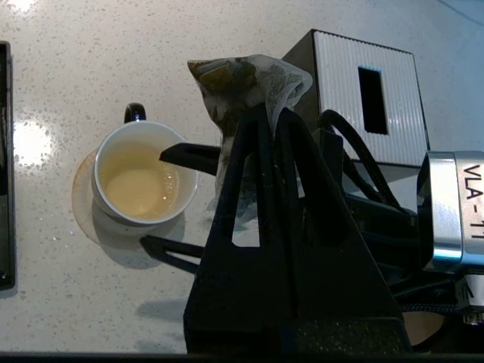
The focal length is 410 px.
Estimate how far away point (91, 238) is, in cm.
40.4
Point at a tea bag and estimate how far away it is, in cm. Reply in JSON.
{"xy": [250, 81], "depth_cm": 13.9}
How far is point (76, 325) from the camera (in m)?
0.378
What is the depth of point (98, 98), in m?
0.449
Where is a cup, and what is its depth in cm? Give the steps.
Position in the image: (149, 136)
Edges: (113, 218), (175, 130)
Span in pixels = √((175 - 113)² + (218 - 130)²) = 108 px
Physical span ≈ 9.4 cm
Depth = focal length · physical span / span in pixels = 410 · 9.4 / 108 = 35.7 cm
